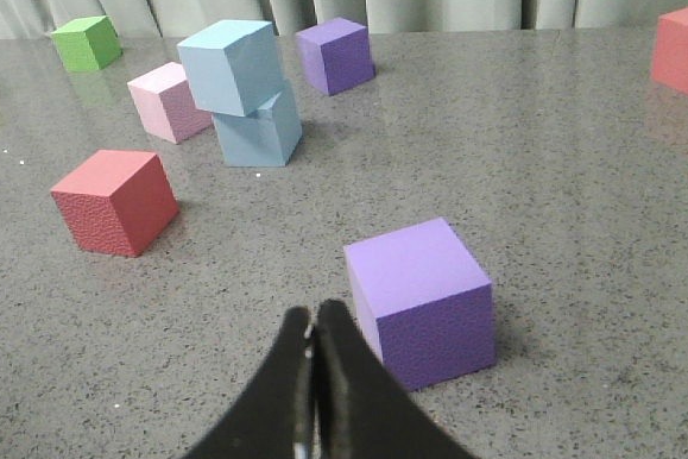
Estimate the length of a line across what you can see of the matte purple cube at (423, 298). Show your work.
Real span ~ 8.3 cm
Opposite edges: (403, 228), (447, 378)
Span in pixels = sqrt((447 - 403)**2 + (378 - 228)**2) = 156 px
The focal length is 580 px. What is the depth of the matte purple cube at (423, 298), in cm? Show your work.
Depth = focal length * real span / span in pixels = 580 * 8.3 / 156 = 30.9 cm
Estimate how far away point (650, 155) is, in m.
0.45
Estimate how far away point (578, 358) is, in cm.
31.6
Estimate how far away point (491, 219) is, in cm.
42.4
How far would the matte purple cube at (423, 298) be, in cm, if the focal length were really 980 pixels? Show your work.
Depth = focal length * real span / span in pixels = 980 * 8.3 / 156 = 52.1 cm
